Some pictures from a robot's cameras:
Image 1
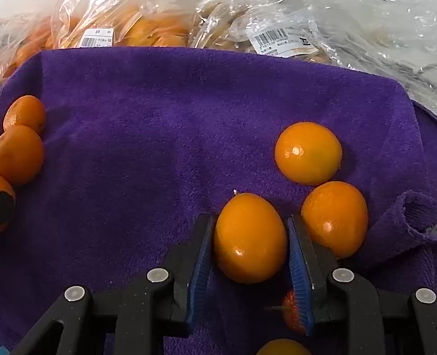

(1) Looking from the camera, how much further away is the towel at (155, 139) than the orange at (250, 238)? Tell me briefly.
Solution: It's 0.075m deeper.
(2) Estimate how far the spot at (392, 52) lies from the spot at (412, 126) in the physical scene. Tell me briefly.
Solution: About 0.118m, straight-line.
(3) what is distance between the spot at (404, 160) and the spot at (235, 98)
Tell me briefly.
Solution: That's roughly 0.113m.
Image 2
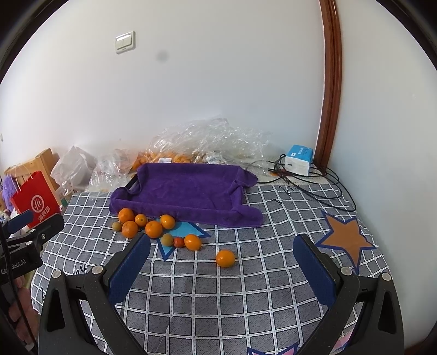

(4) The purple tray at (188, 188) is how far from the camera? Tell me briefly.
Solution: Roughly 0.475m from the viewpoint.
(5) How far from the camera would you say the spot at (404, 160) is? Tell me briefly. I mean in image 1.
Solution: Roughly 0.113m.
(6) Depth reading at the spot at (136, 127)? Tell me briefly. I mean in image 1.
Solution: Estimated at 0.185m.
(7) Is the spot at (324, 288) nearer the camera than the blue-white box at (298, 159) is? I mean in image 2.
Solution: Yes.
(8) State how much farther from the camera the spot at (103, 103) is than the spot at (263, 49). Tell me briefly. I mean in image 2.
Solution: Around 0.083m, I think.
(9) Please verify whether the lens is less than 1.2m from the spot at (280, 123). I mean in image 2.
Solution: Yes.
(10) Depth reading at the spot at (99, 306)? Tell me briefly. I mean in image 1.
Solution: It's 0.073m away.
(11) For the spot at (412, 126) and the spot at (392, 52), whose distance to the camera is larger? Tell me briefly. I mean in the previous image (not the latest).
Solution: Looks like the spot at (392, 52).
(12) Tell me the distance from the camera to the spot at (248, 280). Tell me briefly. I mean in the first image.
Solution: I'd say 0.104m.
